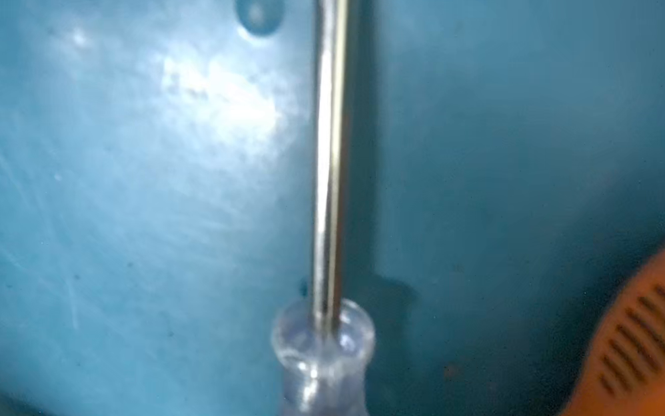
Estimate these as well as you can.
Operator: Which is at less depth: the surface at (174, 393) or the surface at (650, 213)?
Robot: surface at (650, 213)
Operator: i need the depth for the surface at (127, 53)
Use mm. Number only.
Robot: 63
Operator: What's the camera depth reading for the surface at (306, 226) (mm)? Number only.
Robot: 74
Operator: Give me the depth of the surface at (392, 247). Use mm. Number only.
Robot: 75
